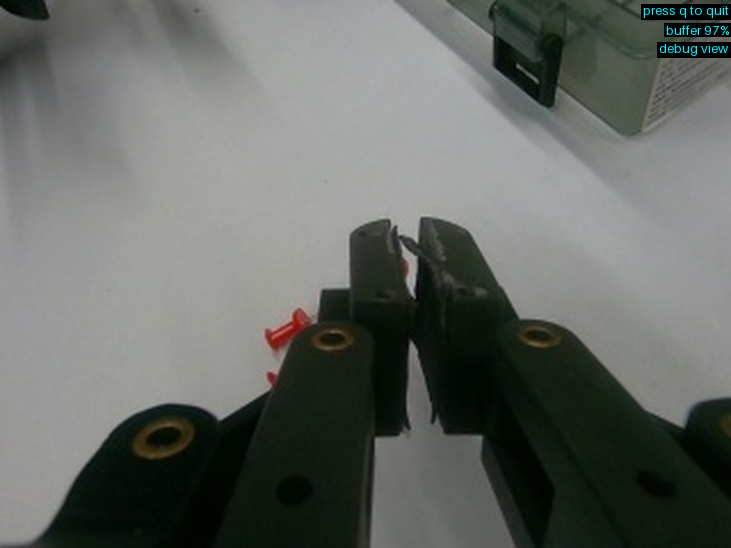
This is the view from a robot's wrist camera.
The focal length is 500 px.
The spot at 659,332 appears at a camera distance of 12.0 cm.
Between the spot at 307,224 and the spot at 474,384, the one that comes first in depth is the spot at 474,384.
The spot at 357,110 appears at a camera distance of 18.6 cm.
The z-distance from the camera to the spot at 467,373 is 8.1 cm.
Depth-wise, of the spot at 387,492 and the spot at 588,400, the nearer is the spot at 588,400.
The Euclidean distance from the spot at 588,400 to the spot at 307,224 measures 12.2 cm.
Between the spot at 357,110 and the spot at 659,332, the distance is 12.5 cm.
